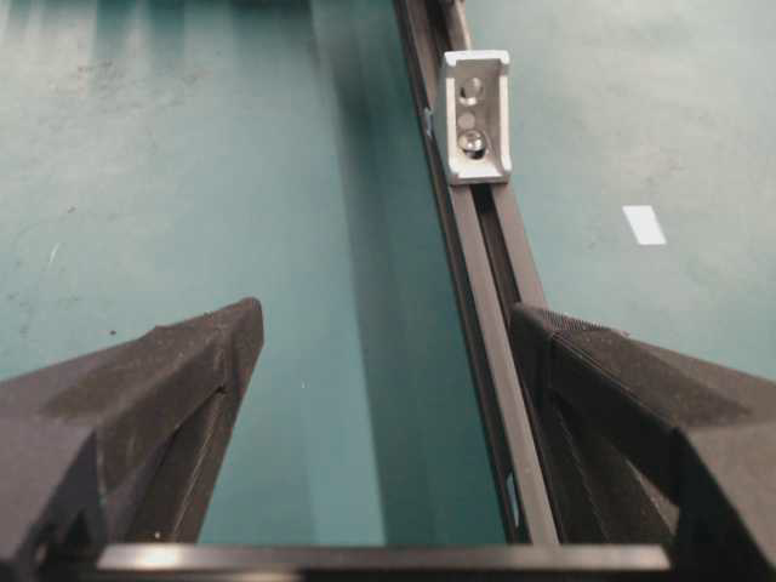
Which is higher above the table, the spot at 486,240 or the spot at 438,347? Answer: It's the spot at 486,240.
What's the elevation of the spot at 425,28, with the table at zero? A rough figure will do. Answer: Its height is 4 cm.
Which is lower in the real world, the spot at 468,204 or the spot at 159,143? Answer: The spot at 159,143 is lower.
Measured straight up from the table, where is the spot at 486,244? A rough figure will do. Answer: Its height is 3 cm.
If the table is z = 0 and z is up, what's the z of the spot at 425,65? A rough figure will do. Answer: It's 4 cm up.
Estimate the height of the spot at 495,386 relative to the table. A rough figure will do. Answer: It's 4 cm up.
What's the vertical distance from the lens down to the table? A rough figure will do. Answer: It's 20 cm up.
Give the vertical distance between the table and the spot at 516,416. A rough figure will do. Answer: It's 4 cm up.
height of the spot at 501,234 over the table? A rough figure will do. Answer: It's 4 cm up.
